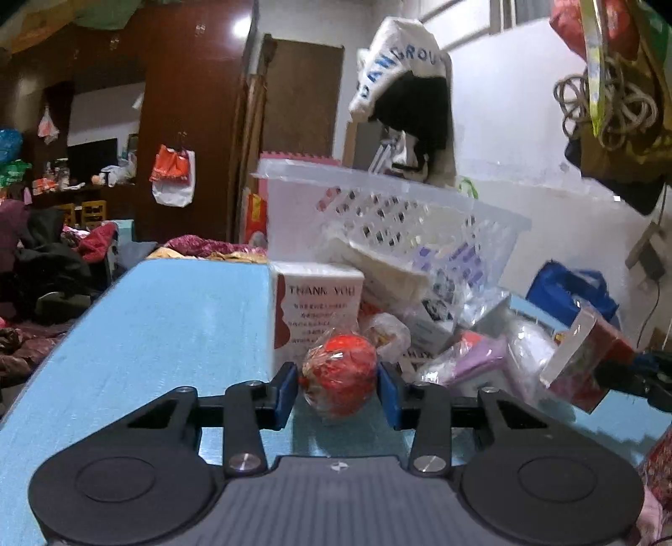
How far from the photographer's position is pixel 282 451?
143 millimetres

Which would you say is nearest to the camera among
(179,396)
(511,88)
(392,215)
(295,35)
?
(179,396)

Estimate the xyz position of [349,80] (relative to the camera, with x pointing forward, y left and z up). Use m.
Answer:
(2.404, -0.122, 2.041)

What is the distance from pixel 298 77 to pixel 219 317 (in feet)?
9.519

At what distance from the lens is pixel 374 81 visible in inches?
40.49

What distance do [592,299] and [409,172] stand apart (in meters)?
1.080

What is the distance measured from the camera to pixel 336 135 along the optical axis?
8.616ft

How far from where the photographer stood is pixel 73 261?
2.013 ft

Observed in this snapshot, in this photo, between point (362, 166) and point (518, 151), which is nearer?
point (518, 151)

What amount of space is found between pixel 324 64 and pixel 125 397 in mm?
3094

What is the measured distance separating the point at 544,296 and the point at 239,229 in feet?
7.531

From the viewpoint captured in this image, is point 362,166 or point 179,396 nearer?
point 179,396

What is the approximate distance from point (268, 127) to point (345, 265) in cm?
277.7

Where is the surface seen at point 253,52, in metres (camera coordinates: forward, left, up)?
(2.095, 0.748, 2.223)

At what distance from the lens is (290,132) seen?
2519 mm

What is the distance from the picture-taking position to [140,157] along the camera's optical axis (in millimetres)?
1869

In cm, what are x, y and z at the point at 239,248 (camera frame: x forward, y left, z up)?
(125.2, 40.6, 21.0)

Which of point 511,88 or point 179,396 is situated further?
point 511,88

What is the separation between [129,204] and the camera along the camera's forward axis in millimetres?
1976

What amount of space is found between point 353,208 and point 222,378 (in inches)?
6.13

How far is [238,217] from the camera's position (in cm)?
241.4

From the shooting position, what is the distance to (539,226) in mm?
809

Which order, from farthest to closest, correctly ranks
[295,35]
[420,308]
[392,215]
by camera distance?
1. [295,35]
2. [392,215]
3. [420,308]
